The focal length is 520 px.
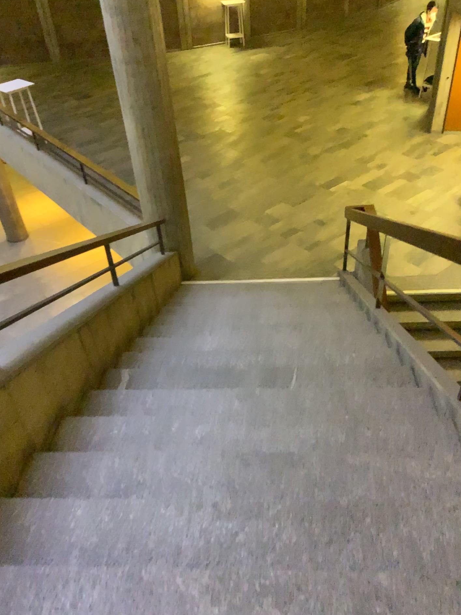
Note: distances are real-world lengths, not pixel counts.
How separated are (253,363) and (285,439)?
3.61 ft

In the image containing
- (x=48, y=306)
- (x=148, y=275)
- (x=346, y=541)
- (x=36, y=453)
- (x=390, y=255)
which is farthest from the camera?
(x=148, y=275)

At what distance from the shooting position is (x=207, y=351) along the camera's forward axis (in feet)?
12.5

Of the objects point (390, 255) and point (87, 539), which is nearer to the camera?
point (87, 539)

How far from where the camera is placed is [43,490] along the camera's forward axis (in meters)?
2.13

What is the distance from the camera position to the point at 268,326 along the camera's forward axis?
4.33 m

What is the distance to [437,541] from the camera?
176 centimetres

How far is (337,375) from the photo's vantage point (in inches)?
126

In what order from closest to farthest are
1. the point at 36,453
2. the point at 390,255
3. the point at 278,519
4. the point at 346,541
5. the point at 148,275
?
the point at 346,541, the point at 278,519, the point at 36,453, the point at 390,255, the point at 148,275

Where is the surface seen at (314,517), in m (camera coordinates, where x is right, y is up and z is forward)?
(0.31, -0.76, 1.88)

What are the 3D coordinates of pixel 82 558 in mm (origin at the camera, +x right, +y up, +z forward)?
(-481, -818, 1697)

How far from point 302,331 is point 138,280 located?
4.74 ft

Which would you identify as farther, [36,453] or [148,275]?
[148,275]

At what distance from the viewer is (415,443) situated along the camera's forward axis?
2380mm

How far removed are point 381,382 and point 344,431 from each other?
0.66 m

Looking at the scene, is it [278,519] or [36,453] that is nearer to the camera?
[278,519]

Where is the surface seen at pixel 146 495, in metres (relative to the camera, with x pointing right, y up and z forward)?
(-0.33, -0.74, 2.06)

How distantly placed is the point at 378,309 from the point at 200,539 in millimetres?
2971

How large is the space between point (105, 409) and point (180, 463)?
75 centimetres

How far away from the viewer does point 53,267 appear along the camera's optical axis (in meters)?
2.97

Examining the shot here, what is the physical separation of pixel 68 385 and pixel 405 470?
174cm

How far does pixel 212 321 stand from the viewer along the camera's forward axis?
4.54 meters

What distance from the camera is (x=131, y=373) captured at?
11.2 feet
